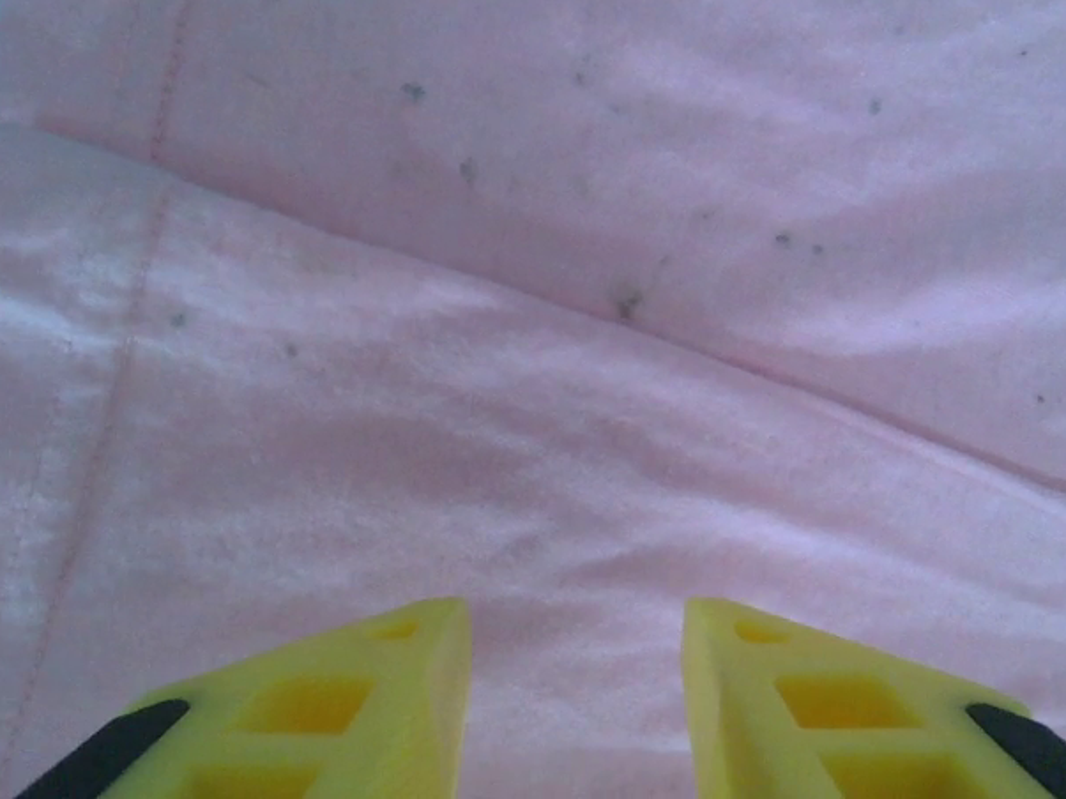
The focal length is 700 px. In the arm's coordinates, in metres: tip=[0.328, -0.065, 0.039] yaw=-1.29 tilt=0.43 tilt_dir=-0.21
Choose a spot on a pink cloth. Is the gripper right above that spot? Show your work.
Pink cloth: pixel (665, 276)
Where the gripper would land: (542, 570)
Offset right in the picture ~ 0.021 m
Offset up in the picture ~ 0.050 m
Picture right, in the arm's axes = (cos(yaw), sin(yaw)) = (cos(-1.29), sin(-1.29)) = (0.277, -0.961)
Picture up, in the arm's axes = (-sin(yaw), cos(yaw)) = (0.961, 0.277)
Move = offset right * picture right + offset up * picture up = 0.021 * (0.277, -0.961) + 0.050 * (0.961, 0.277) = (0.054, -0.006) m
Target = tip + move = (0.328, -0.065) + (0.054, -0.006) = (0.382, -0.071) m
Length of the move = sqrt(0.054**2 + (-0.006)**2) = 0.054 m
Lined up (within 0.02 m)? 0.054 >= 0.02, so no
